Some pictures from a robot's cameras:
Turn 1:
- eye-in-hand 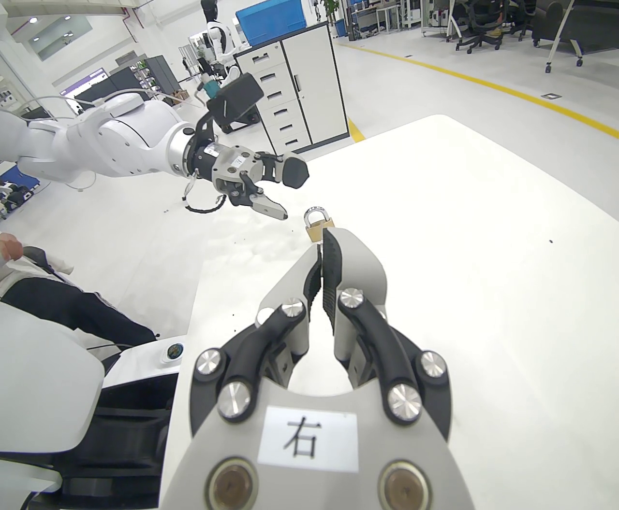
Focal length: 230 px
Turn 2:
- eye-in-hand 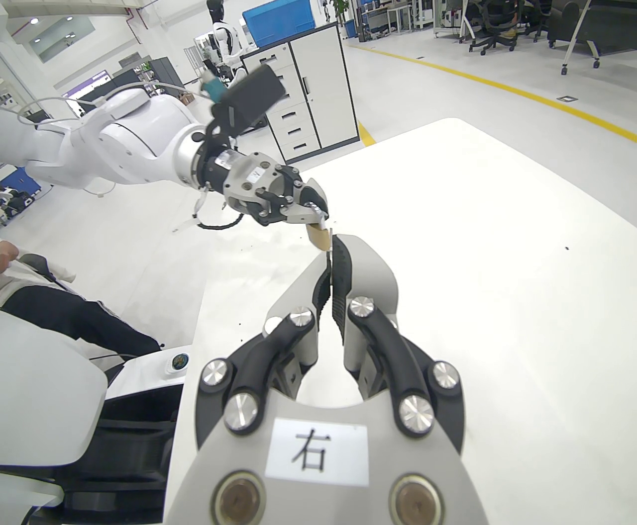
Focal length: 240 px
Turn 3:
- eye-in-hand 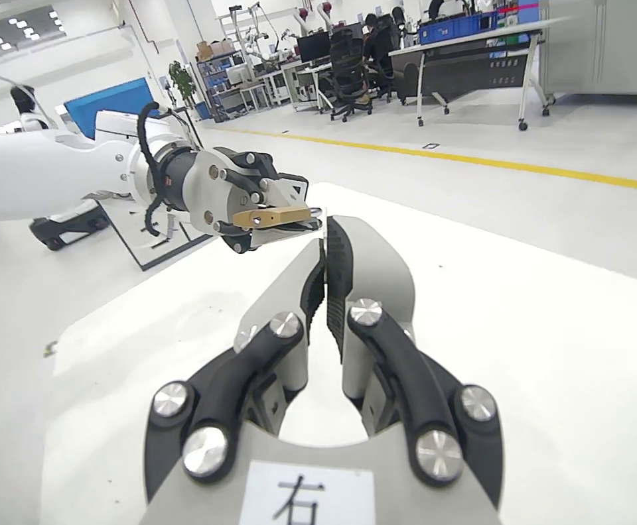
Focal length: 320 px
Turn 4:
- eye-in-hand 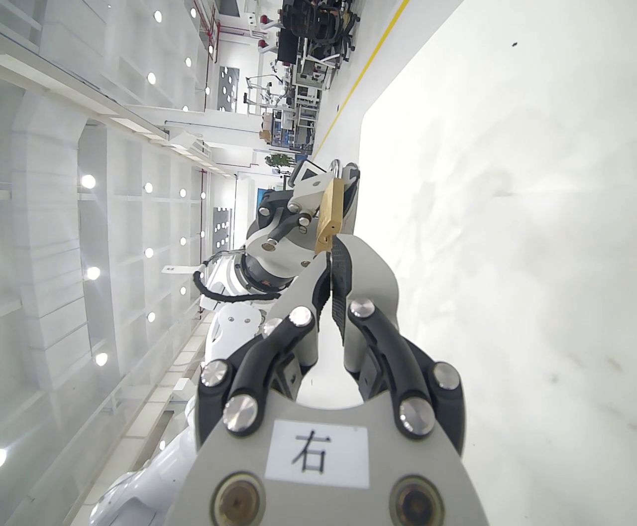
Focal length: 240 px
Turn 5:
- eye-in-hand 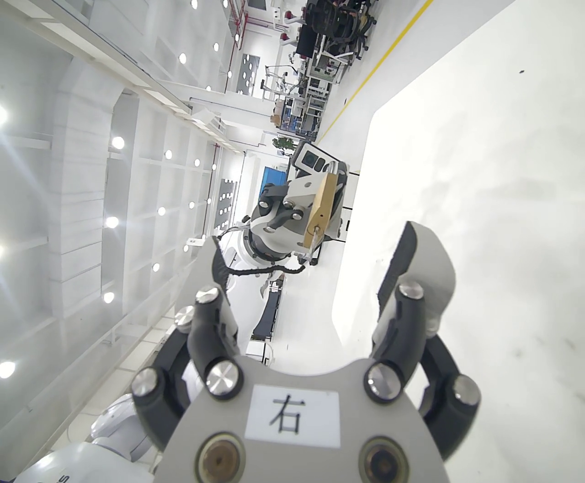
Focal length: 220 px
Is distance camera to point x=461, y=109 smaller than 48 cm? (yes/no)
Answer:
yes
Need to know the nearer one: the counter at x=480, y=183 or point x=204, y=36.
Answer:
Of the two, the counter at x=480, y=183 and point x=204, y=36, the one nearest the camera is the counter at x=480, y=183.
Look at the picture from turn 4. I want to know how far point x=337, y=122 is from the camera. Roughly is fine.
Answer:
From where the picture was taken, point x=337, y=122 is about 415 cm away.
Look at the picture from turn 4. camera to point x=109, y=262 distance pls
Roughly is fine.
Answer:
The estimated depth of point x=109, y=262 from the camera is 439 cm.
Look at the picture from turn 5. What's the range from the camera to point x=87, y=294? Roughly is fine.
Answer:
Seen from the camera, point x=87, y=294 lies at a depth of 414 cm.
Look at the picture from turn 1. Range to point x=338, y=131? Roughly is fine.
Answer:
Looking through the camera, point x=338, y=131 is about 197 cm away.
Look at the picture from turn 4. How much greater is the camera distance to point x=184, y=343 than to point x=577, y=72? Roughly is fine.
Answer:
How much farther point x=184, y=343 is than point x=577, y=72 from the camera: 659 cm.
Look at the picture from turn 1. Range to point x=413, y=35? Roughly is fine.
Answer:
Measured from the camera, point x=413, y=35 is 458 cm away.
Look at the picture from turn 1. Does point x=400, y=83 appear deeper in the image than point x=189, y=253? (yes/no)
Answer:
yes
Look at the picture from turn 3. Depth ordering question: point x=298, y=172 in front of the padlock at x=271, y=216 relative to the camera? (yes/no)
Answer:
no
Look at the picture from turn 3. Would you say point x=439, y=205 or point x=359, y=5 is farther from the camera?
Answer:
From the camera's viewpoint, the farther of point x=439, y=205 and point x=359, y=5 is point x=359, y=5.
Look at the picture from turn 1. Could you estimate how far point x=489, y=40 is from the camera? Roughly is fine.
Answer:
The camera is separated from point x=489, y=40 by 304 cm.
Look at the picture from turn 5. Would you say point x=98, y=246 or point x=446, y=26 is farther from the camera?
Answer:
Ranking point x=98, y=246 and point x=446, y=26 by depth, the farther comes out as point x=98, y=246.
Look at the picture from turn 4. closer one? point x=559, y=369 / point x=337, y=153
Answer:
Looking at point x=559, y=369 and point x=337, y=153, what sits nearer the lens is point x=559, y=369.
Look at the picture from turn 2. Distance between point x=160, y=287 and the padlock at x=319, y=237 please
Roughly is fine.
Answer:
The padlock at x=319, y=237 lies at a distance from point x=160, y=287 of about 171 cm.
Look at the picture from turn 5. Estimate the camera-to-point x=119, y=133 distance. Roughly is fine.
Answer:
Seen from the camera, point x=119, y=133 lies at a depth of 415 cm.
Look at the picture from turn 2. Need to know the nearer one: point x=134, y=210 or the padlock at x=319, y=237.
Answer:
Between point x=134, y=210 and the padlock at x=319, y=237, the one that comes first in depth is the padlock at x=319, y=237.
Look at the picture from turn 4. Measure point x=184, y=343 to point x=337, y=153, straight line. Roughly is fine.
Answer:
Between point x=184, y=343 and point x=337, y=153, the distance is 682 cm.
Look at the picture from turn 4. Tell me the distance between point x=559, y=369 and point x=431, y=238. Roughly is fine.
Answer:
The estimated distance from point x=431, y=238 to point x=559, y=369 is 18 cm.
